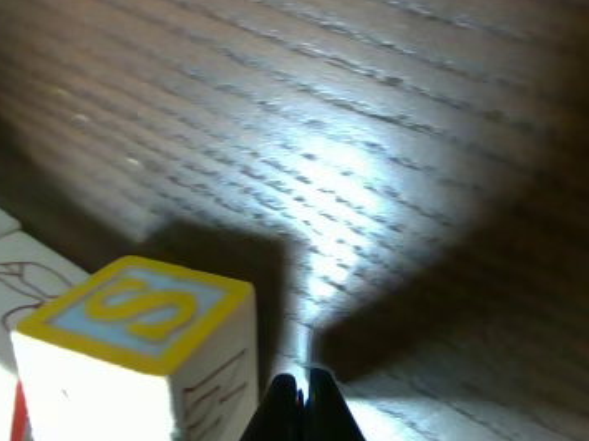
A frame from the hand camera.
Q1. Say the depth of the spot at <121, 116>.
Options: 21.7 cm | 14.5 cm | 9.7 cm | 6.5 cm
A1. 9.7 cm

Q2. Estimate how far the spot at <425, 123> lies from the spot at <349, 269> in the physical scene.
Options: 4.6 cm | 7.7 cm | 2.7 cm
A2. 2.7 cm

Q3. What's the camera's distance to the spot at <349, 269>?
Options: 18.1 cm | 9.0 cm | 36.6 cm
A3. 9.0 cm

Q4. Can you estimate how far the spot at <121, 116> is from the spot at <460, 305>?
Options: 6.7 cm | 3.7 cm | 12.2 cm
A4. 6.7 cm

Q5. What's the depth of the spot at <218, 0> in this frame?
Options: 8.2 cm | 5.8 cm
A5. 8.2 cm

Q6. What's the z-distance of the spot at <460, 305> from the camera?
Options: 6.0 cm | 11.8 cm | 16.6 cm | 8.4 cm
A6. 8.4 cm

Q7. Estimate the camera's range to the spot at <425, 123>.
Options: 7.7 cm | 16.3 cm
A7. 7.7 cm

